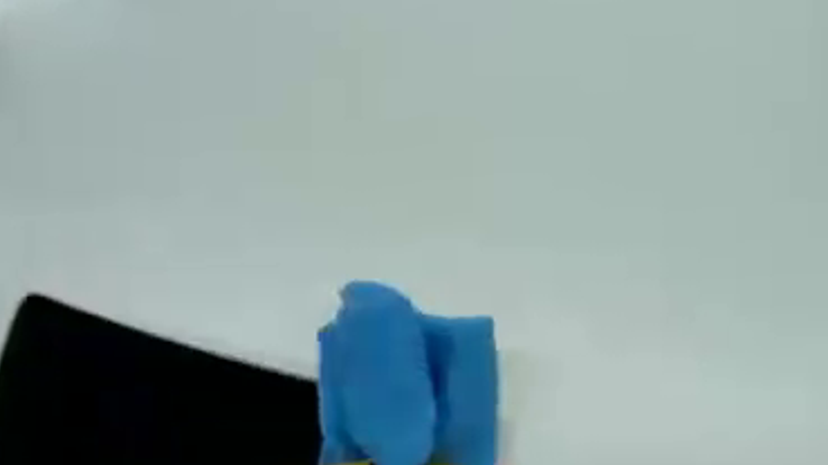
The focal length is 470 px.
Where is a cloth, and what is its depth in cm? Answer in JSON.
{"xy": [407, 376], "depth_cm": 10.9}
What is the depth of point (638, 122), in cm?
16.5
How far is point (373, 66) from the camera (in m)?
0.208
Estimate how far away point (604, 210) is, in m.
0.153
